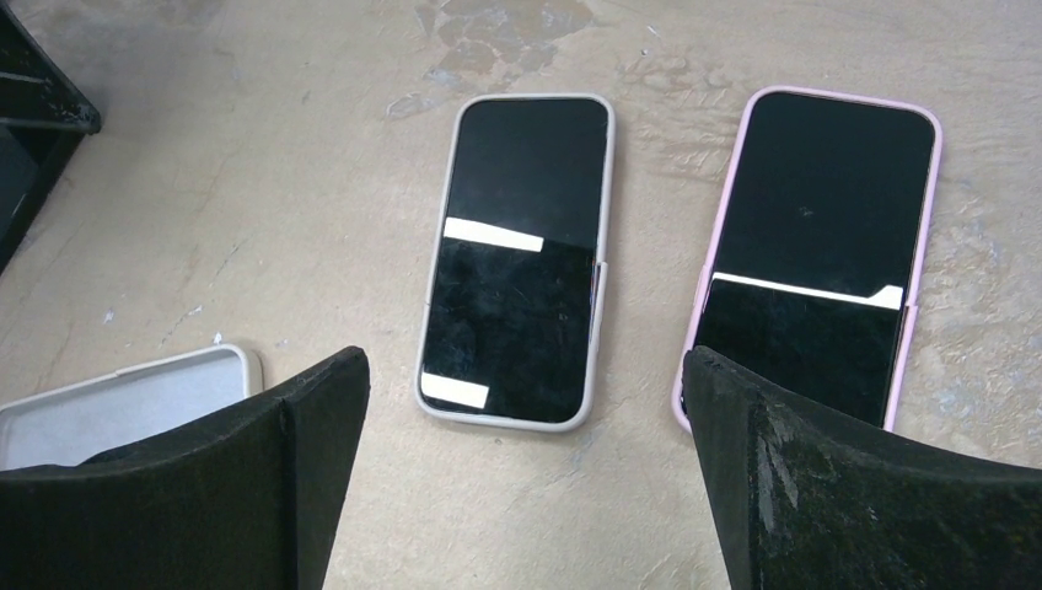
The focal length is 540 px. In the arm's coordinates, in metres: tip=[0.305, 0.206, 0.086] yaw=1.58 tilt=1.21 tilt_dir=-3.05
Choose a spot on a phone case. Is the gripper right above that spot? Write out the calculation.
Phone case: pixel (772, 89)
Where the gripper would land: (563, 390)
Offset right in the picture ≈ 0.093 m
Offset up in the picture ≈ 0.122 m
Picture right, in the arm's axes = (cos(yaw), sin(yaw)) = (cos(1.58), sin(1.58)) = (-0.009, 1.000)
Picture up, in the arm's axes = (-sin(yaw), cos(yaw)) = (-1.000, -0.009)
Move = offset right × picture right + offset up × picture up = 0.093 × (-0.009, 1.000) + 0.122 × (-1.000, -0.009) = (-0.123, 0.092) m
New position = tip + move = (0.305, 0.206) + (-0.123, 0.092) = (0.182, 0.298) m
Length of the move = √((-0.123)² + 0.092²) = 0.154 m
Lined up (within 0.02 m)? 0.154 ≥ 0.02, so no
